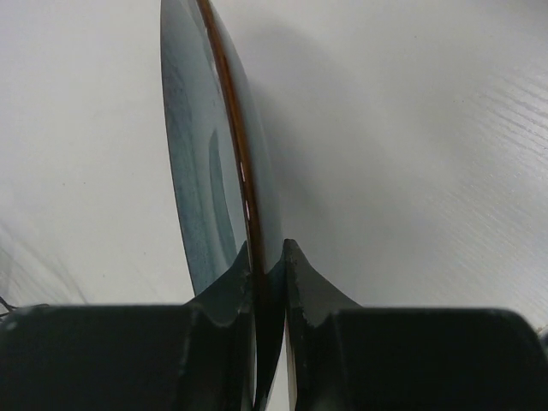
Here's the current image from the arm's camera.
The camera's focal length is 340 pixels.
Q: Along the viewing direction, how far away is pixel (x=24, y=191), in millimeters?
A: Its depth is about 402 mm.
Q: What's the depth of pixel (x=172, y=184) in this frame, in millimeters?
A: That's 279 mm.
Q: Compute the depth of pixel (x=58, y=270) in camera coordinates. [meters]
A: It's 0.372 m away.
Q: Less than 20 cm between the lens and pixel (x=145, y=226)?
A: No.
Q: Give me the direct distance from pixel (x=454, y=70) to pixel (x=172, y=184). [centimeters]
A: I'd say 21.4 cm.
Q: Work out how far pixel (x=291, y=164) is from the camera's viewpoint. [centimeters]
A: 22.6 cm or so.
